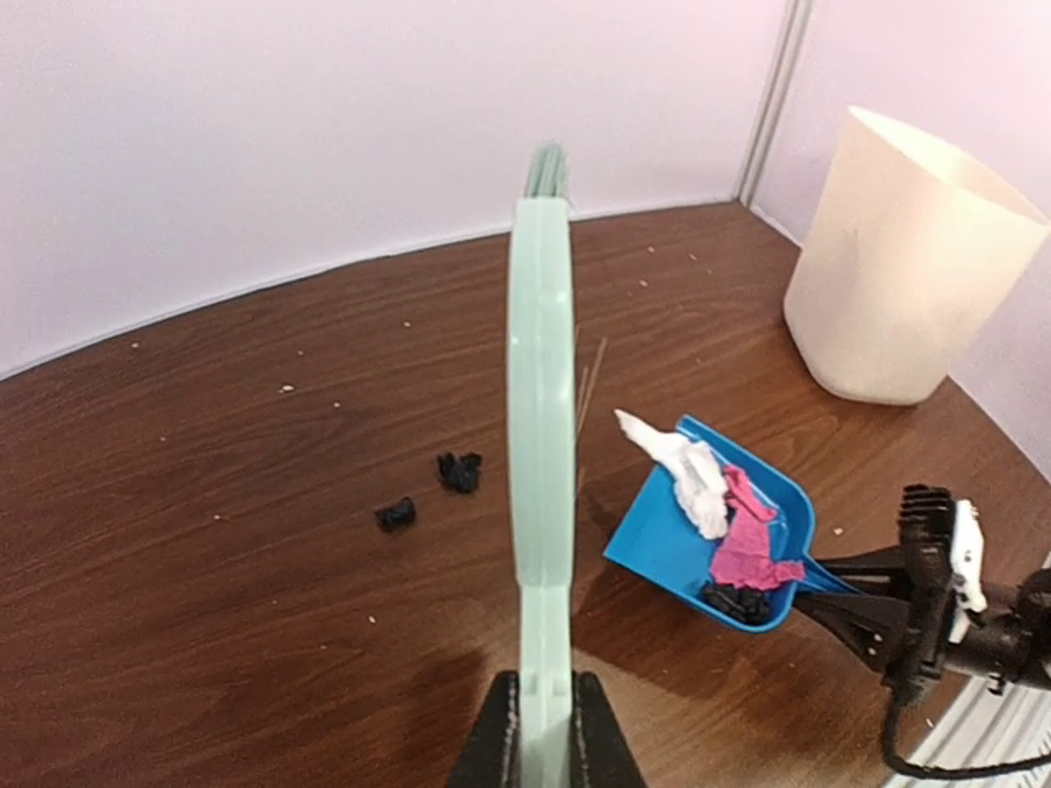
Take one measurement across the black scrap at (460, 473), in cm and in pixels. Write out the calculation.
Actual size ≈ 3.1 cm
Edges: (439, 473), (480, 473)
Size in the image = 480 - 439 = 41 px
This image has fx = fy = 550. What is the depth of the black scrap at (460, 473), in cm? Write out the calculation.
Distance = focal length · actual size / size in the image = 550 · 3.1 / 41 = 41.6 cm
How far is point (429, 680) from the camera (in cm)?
31.8
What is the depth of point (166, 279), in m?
0.513
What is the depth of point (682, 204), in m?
0.842
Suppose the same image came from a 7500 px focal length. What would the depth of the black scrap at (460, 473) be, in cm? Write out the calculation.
Distance = focal length · actual size / size in the image = 7500 · 3.1 / 41 = 567.1 cm
